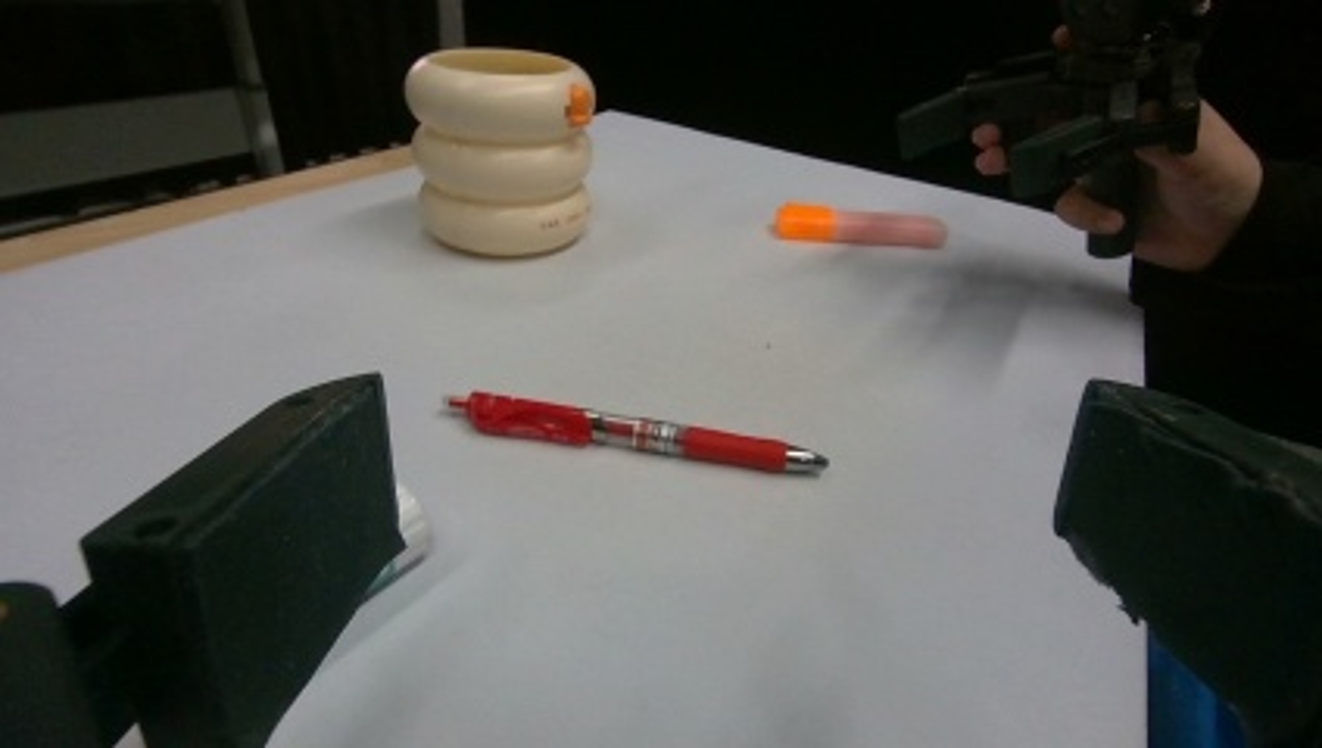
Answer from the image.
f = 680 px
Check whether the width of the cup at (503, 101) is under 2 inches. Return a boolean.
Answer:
false
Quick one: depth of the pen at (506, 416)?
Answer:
10.3 inches
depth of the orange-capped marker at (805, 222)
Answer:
17.8 inches
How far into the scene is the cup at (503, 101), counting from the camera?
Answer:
13.5 inches
